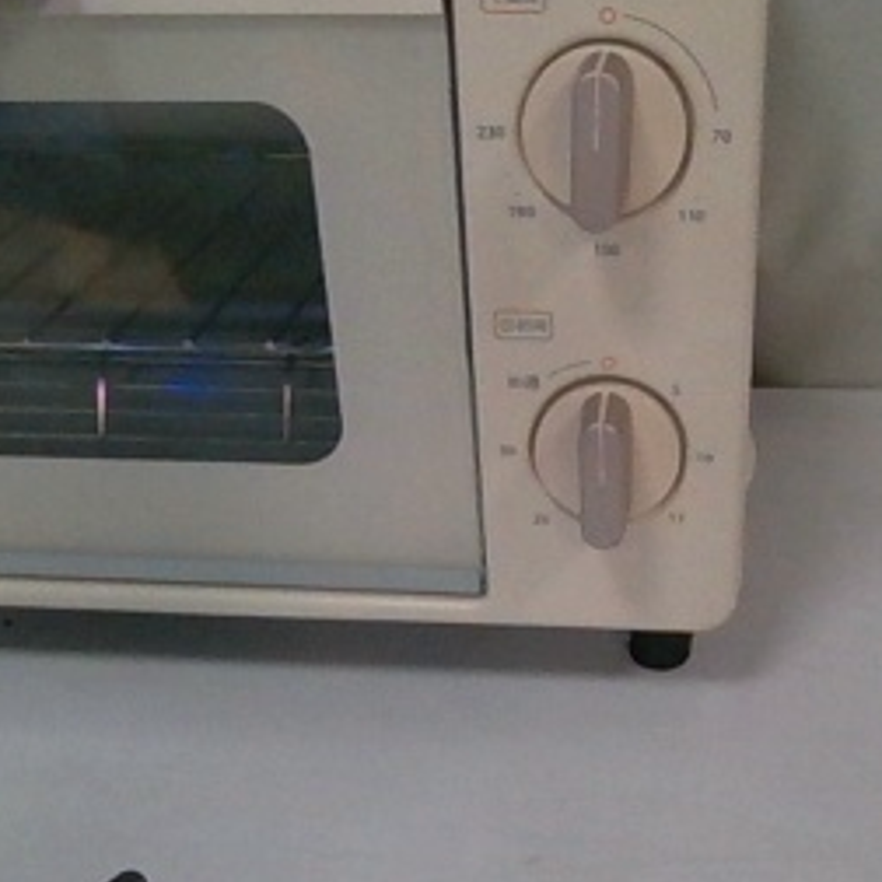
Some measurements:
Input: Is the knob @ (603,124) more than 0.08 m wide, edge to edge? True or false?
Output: false
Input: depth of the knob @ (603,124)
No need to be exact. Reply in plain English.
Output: From the lens, the knob @ (603,124) is about 28 cm away.
